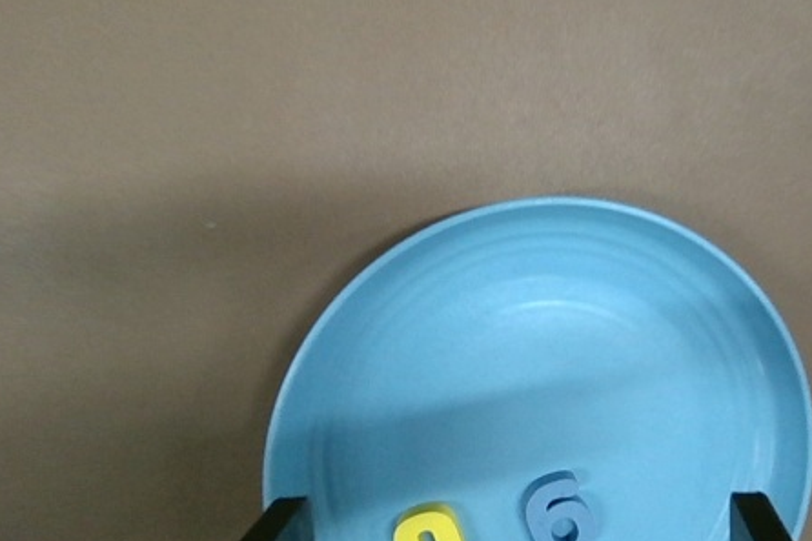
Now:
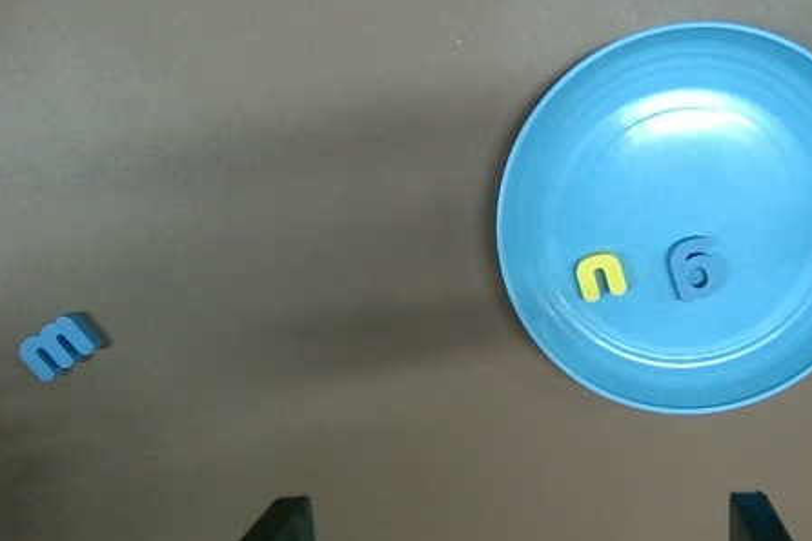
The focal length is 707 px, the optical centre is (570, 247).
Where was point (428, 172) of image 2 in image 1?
[166, 407]
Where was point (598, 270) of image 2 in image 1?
[423, 534]
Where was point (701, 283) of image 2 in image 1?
[570, 536]
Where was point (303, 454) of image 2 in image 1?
out of view
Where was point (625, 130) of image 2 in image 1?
[456, 335]
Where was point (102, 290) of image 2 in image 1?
out of view
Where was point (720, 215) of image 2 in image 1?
[589, 442]
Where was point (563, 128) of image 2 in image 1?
[364, 340]
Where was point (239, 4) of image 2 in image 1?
out of view
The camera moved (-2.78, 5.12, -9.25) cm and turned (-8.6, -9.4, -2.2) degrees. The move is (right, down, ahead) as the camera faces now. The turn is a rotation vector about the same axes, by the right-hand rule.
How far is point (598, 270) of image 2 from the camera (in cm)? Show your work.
Same point in image 1: (423, 534)
Lens distortion: small
Corrected for the turn = (423, 534) rotated by (8.6, 9.4, 2.2) degrees = (537, 409)
Disparity in y = 409 - 270 = 139 px
Pixels from centre = 409 - 247 = 162 px
Depth = (focal length · move down - pixels from centre · move ahead) / disparity = (707 · 5.12 - 162 · (-9.25)) / 139 = (3619.84 - (-1498.5)) / 139 = 5118.34 / 139 = 36.8 cm
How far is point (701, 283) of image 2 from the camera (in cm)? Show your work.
Same point in image 1: (570, 536)
Lens distortion: small
Corrected for the turn = (570, 536) rotated by (8.6, 9.4, 2.2) degrees = (676, 423)
Disparity in y = 423 - 283 = 140 px
Pixels from centre = 423 - 247 = 176 px
Depth = (focal length · move down - pixels from centre · move ahead) / disparity = (707 · 5.12 - 176 · (-9.25)) / 140 = (3619.84 - (-1628)) / 140 = 5247.84 / 140 = 37.5 cm
